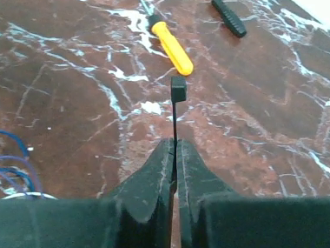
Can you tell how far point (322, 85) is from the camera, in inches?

18.3 inches

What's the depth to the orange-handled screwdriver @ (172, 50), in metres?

0.388 metres

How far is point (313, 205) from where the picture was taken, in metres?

0.033 metres

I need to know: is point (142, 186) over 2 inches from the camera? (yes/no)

Yes

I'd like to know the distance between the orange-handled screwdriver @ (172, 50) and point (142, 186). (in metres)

0.314 metres

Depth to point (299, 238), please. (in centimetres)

3.1 centimetres

